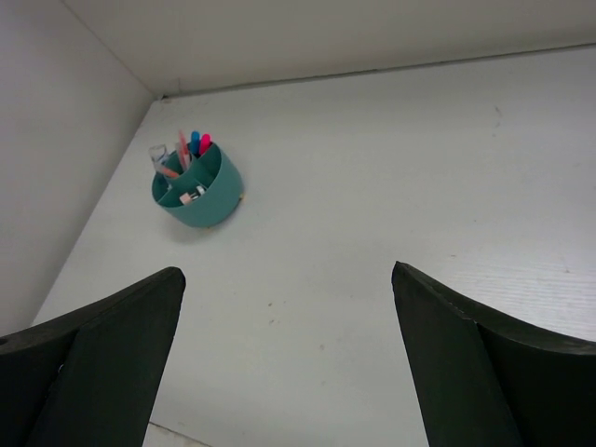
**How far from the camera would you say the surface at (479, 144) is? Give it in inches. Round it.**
23 in.

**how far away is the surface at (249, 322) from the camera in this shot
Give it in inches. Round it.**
22 in.

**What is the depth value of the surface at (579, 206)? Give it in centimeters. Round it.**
48 cm.

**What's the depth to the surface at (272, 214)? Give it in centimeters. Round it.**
65 cm.

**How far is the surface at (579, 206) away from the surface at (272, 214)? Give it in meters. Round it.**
0.45 m.

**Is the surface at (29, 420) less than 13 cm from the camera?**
Yes.

